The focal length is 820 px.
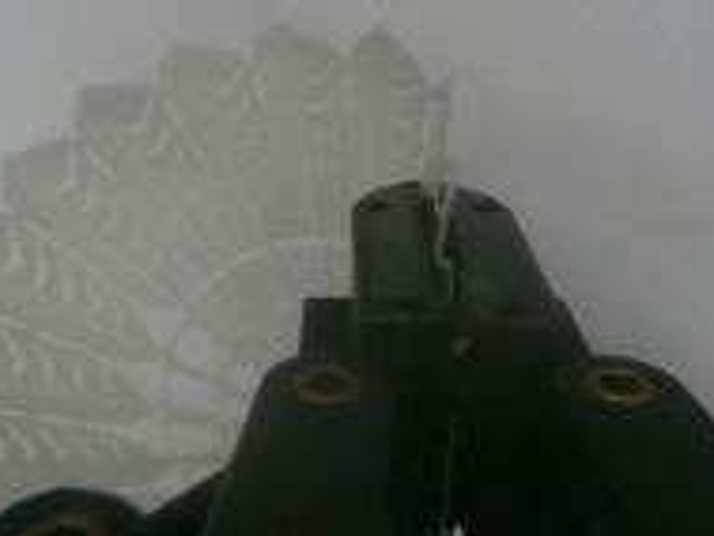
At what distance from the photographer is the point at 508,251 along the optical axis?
0.09m

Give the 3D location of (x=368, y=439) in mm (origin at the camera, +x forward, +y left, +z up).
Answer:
(67, -1, -14)

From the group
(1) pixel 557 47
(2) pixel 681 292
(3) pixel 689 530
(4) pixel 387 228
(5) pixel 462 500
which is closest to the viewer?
(3) pixel 689 530

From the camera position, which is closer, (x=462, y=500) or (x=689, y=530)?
(x=689, y=530)

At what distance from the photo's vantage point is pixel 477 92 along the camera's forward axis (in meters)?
0.21

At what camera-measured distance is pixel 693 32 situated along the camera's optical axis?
0.722 feet

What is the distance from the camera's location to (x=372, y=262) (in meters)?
0.09

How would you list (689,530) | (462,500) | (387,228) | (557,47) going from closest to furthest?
(689,530) < (462,500) < (387,228) < (557,47)

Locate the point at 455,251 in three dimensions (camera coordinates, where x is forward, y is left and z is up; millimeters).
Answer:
(95, -11, 2)

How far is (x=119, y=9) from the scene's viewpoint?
0.717 ft

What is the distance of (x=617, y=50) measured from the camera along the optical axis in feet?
0.71

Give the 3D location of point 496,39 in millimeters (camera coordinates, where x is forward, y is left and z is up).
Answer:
(218, -38, 62)

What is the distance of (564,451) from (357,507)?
2.1 cm

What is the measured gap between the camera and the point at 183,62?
21.3 centimetres

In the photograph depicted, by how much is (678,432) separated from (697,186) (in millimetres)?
154

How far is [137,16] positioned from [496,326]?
0.17m

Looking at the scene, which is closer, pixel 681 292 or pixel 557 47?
pixel 681 292

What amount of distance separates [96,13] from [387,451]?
0.19m

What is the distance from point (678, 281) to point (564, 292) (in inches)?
1.09

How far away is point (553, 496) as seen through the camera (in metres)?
0.07

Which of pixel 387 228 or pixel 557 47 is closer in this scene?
pixel 387 228

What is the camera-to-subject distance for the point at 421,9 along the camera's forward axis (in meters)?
0.22
